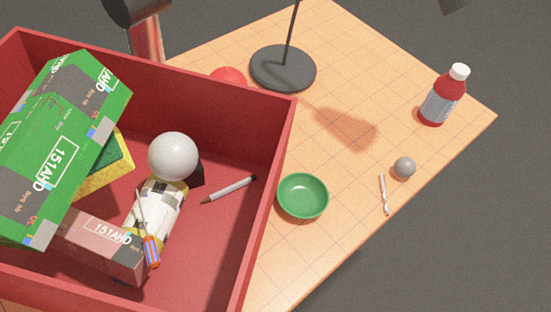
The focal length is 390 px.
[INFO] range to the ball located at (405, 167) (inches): 25.0
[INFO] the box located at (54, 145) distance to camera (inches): 15.2
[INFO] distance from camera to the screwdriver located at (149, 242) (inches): 17.4
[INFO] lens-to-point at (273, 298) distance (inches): 20.5
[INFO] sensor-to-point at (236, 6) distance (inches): 89.2
